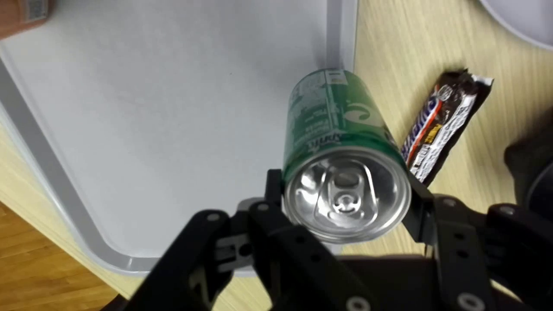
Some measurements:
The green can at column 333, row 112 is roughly 2.1 in across.
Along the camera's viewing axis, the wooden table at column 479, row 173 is 12.1 in out.
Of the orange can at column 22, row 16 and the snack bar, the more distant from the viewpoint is the snack bar.
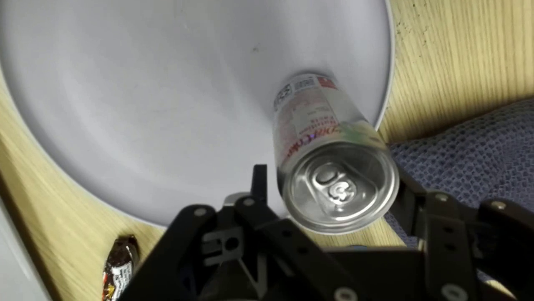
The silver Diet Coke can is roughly 2.1 in across.
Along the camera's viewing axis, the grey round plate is 9.0 in out.
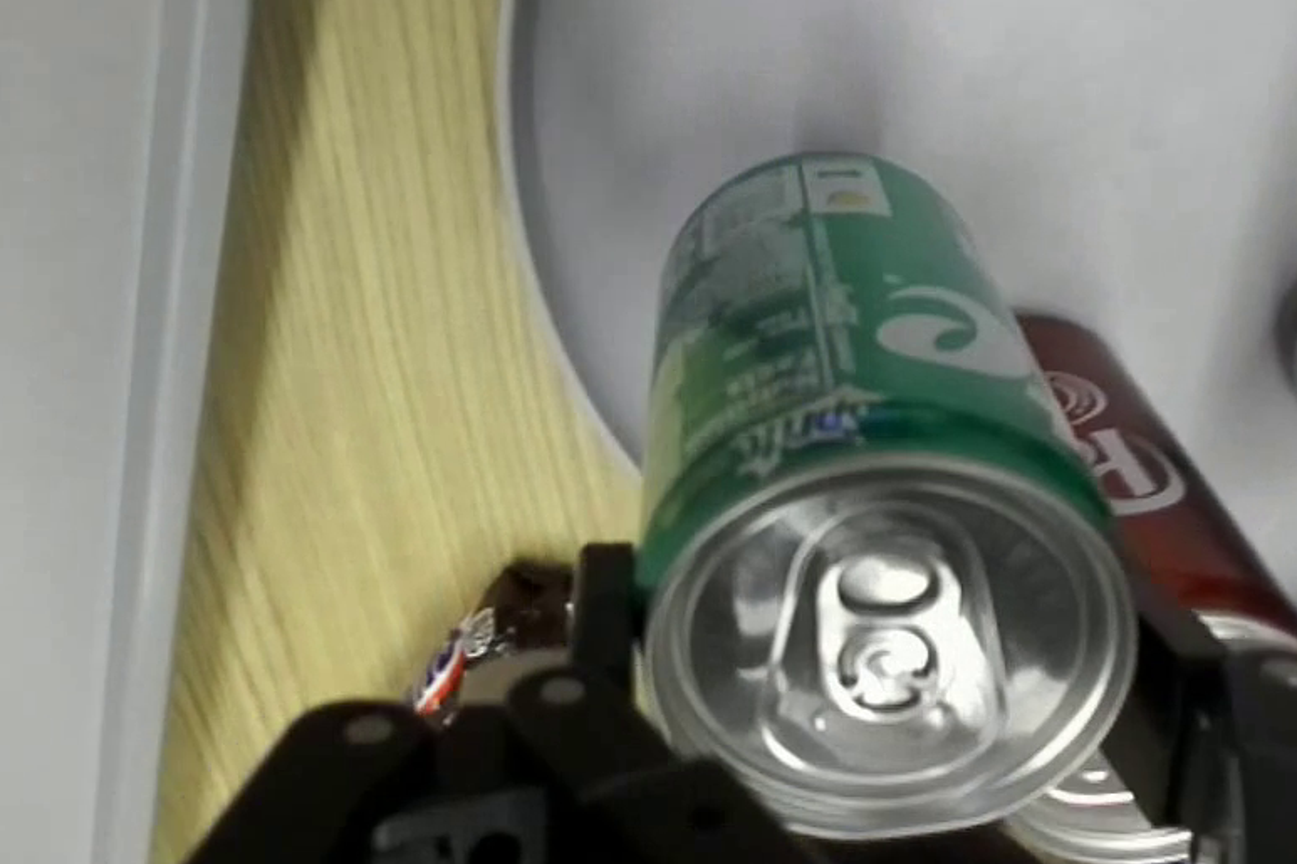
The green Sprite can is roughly 2.0 in across.
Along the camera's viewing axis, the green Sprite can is 6.2 in out.
